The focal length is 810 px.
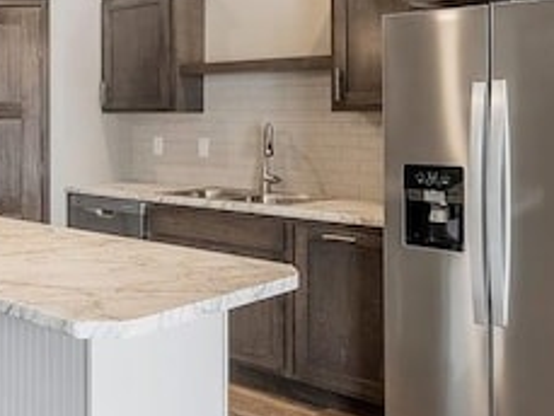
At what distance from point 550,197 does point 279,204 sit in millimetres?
1358

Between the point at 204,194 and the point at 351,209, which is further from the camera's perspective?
the point at 204,194

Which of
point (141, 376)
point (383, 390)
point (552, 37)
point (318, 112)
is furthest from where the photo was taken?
point (318, 112)

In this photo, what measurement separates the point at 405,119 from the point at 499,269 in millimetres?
648

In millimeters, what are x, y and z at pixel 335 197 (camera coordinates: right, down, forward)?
(284, -68, 4538)

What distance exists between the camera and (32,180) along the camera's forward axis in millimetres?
4736

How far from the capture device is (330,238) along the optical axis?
12.7ft

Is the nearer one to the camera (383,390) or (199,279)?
(199,279)

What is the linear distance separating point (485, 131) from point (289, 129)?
1629 mm

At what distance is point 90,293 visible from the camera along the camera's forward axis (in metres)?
2.05

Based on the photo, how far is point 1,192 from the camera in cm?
473

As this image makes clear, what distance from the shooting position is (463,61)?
323 centimetres

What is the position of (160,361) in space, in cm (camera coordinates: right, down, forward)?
(-33, 43, 234)

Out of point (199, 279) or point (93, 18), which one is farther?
point (93, 18)

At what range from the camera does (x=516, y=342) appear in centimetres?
323

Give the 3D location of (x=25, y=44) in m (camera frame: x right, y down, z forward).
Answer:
(-1.49, -0.98, 4.66)

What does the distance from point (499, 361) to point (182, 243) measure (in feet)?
5.56

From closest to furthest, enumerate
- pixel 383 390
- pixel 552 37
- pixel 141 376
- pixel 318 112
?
pixel 141 376, pixel 552 37, pixel 383 390, pixel 318 112

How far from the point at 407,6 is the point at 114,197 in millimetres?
1886

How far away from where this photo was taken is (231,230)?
4.16 metres

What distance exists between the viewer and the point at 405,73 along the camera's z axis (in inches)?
133

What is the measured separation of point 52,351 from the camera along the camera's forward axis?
216 cm

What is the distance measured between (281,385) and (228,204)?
2.98 feet
